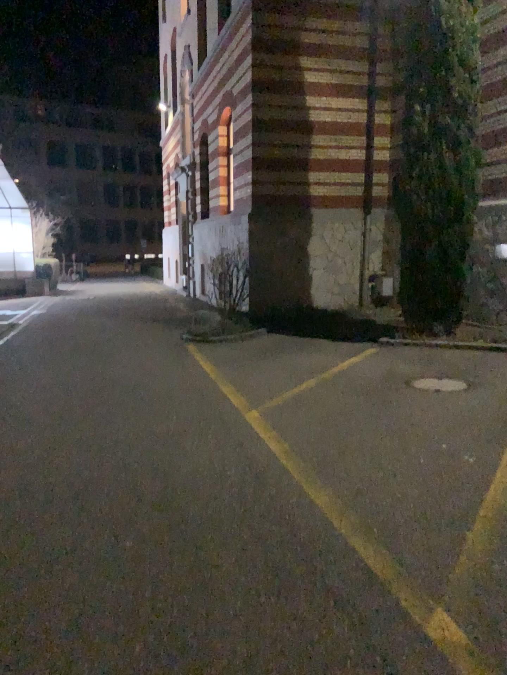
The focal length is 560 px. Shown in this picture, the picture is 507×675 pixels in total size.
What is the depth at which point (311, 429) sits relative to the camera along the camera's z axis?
4781mm

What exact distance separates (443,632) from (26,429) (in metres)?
3.83

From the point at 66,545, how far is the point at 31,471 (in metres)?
1.19

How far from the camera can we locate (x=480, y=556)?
278 centimetres

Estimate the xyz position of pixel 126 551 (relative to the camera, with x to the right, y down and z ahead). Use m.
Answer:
(-0.65, 1.15, 2.93)

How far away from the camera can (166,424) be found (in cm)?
497

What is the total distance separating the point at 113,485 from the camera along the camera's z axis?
12.3ft

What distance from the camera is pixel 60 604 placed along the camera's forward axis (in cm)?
250

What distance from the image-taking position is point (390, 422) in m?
4.92

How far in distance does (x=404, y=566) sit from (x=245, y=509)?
1026 mm

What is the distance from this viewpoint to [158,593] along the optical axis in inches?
101

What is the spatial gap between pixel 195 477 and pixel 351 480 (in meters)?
1.06

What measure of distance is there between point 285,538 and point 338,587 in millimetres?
513

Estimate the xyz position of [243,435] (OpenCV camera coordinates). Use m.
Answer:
(-0.08, 0.87, 4.68)

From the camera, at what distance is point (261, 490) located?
3631 mm

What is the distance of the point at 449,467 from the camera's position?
12.8 ft

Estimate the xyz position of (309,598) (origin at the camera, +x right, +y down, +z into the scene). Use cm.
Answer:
(25, 119, 249)
